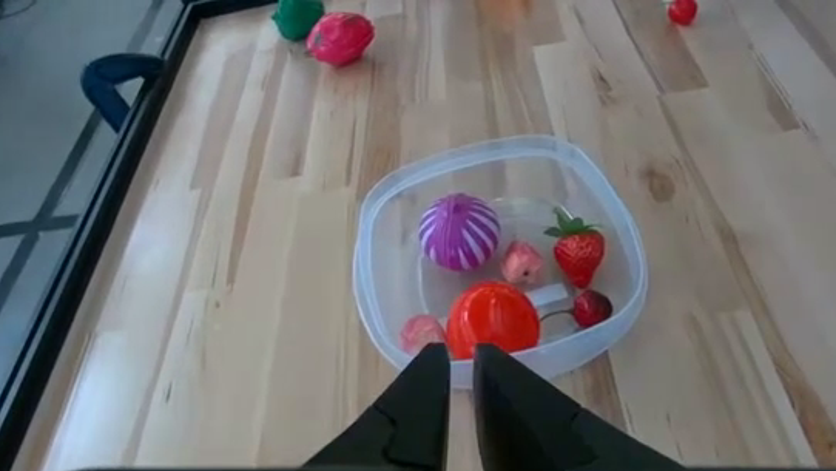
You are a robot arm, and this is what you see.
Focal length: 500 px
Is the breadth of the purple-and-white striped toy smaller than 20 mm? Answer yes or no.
no
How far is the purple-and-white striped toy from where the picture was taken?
334 mm
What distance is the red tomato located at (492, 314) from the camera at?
292 mm
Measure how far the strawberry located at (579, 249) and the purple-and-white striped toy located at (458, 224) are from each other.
79 mm
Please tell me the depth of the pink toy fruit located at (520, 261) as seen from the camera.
330 mm
